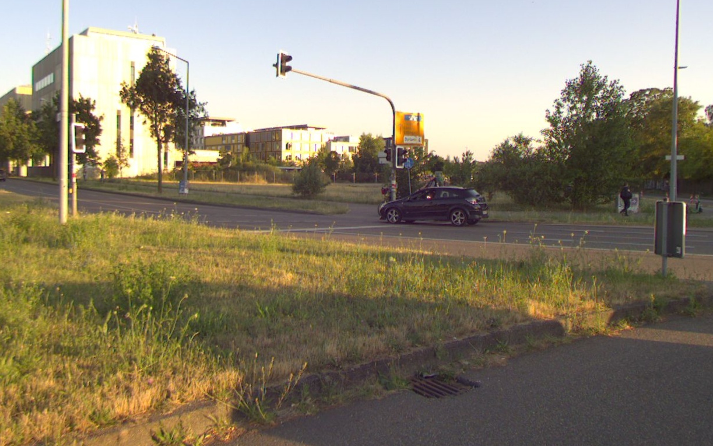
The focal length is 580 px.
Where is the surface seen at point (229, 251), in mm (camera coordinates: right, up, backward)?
(-2146, -451, -9671)

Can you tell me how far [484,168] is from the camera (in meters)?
33.2

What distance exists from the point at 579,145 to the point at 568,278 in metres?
25.7

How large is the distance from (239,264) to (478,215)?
13.9 m

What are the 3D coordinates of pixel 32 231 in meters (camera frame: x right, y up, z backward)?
(-6.99, -0.18, -12.12)

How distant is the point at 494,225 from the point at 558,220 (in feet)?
11.9

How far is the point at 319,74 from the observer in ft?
74.9

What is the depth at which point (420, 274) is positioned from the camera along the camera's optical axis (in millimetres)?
7911

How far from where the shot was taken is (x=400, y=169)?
111 ft

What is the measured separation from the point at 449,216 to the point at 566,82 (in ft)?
50.6

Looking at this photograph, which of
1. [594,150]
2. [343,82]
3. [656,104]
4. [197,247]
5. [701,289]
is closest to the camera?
[701,289]

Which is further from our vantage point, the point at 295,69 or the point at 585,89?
the point at 585,89

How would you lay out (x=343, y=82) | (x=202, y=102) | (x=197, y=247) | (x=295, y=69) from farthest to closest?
1. (x=202, y=102)
2. (x=343, y=82)
3. (x=295, y=69)
4. (x=197, y=247)

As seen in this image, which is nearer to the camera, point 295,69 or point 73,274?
point 73,274

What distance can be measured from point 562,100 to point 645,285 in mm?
26906

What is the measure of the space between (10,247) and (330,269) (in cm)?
583

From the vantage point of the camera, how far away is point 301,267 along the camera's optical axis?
27.2 feet

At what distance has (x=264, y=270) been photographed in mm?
7935

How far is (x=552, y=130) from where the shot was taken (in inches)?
1234

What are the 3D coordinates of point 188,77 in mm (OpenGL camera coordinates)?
(-12063, 10027, -40228)

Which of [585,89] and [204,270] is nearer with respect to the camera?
[204,270]

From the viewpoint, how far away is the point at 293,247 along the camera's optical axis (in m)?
10.3

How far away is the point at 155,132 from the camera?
44.2 metres
